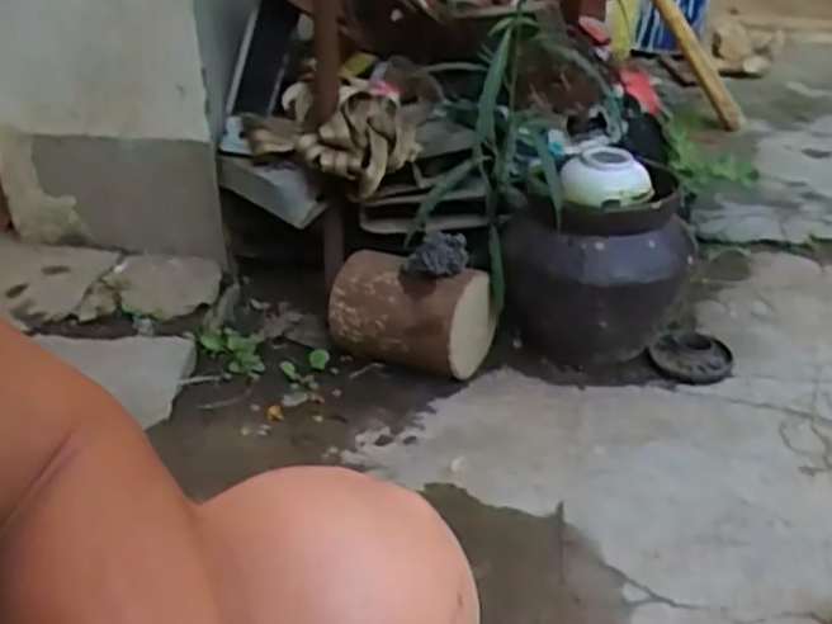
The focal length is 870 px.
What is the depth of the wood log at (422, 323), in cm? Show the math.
Edges: (329, 296), (494, 330)
Physical span ≈ 24.8 cm
Span in the image = √((494 − 329)² + (330 − 296)²) = 168 px
Distance from the camera = focal length × physical span / span in the image = 870 × 24.8 / 168 = 128.4 cm
